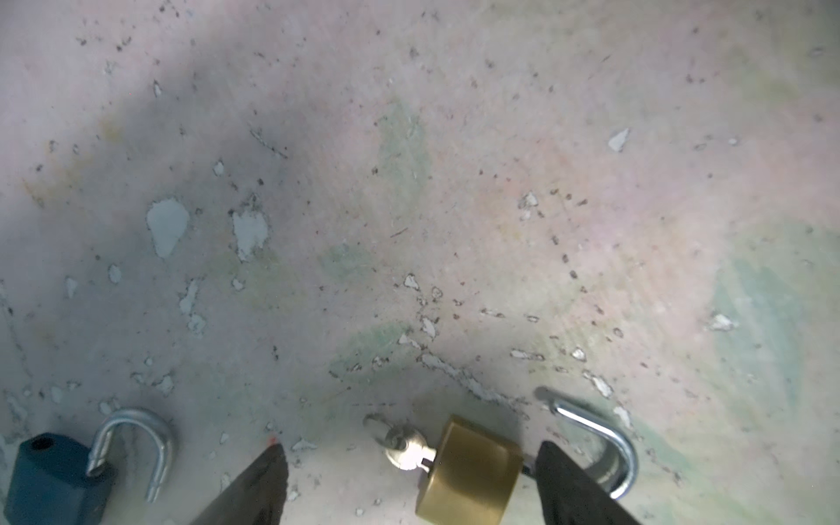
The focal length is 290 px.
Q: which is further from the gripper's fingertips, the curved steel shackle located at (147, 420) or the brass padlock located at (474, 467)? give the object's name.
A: The curved steel shackle.
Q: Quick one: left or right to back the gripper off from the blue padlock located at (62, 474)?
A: Right.
